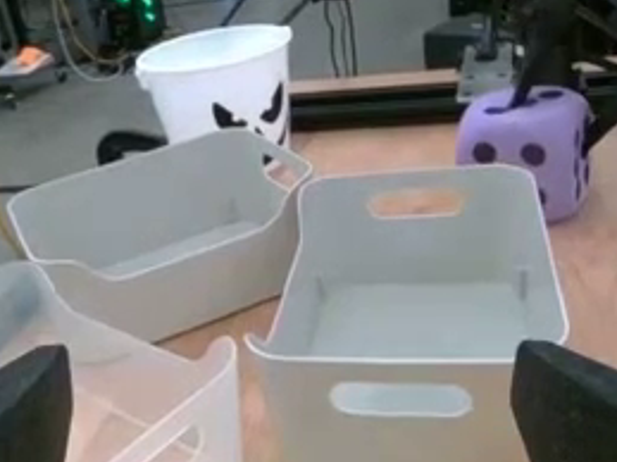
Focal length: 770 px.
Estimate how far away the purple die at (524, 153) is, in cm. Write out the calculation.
Real size ~ 8.1 cm
Edges: (458, 153), (582, 153)
Apparent size = 582 - 458 = 124 px
Distance from the camera = focal length * real size / apparent size = 770 * 8.1 / 124 = 50.3 cm
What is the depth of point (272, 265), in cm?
49.8
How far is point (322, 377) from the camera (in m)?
0.33
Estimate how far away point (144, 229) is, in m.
0.60
